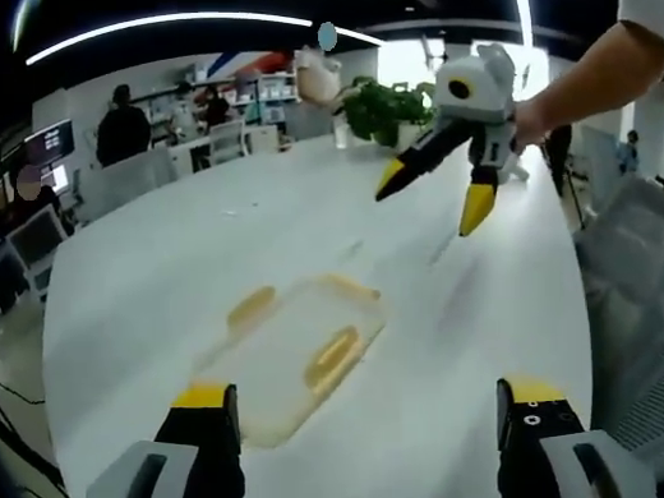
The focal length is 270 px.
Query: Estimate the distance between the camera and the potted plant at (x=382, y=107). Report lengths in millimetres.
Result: 760
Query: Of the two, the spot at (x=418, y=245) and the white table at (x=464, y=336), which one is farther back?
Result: spot at (x=418, y=245)
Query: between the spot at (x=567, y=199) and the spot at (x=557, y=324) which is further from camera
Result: spot at (x=567, y=199)
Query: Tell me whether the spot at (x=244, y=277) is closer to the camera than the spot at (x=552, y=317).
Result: No.
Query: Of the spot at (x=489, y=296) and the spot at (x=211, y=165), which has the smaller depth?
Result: spot at (x=489, y=296)
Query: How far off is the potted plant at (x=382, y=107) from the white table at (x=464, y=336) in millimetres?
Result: 755
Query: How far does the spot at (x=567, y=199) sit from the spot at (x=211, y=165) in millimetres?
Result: 4281
